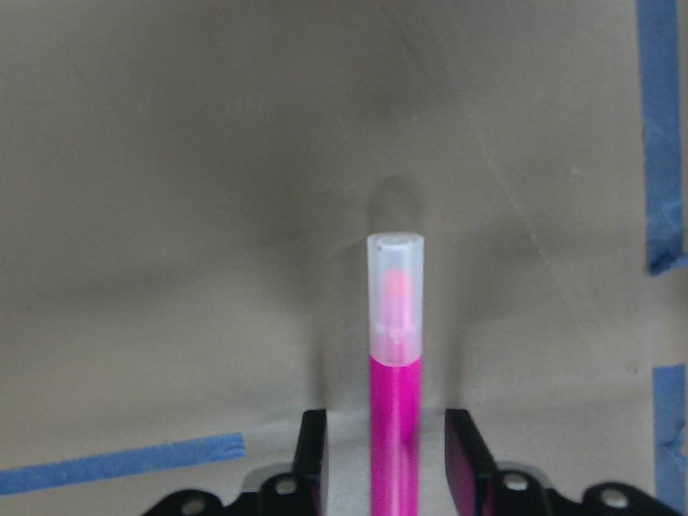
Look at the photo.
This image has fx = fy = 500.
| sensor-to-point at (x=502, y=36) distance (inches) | 5.0 |
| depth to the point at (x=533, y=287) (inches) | 5.8 |
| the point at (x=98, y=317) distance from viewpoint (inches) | 6.1 |
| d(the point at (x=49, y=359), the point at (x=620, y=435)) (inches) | 7.3 |
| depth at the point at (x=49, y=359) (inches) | 6.3 |
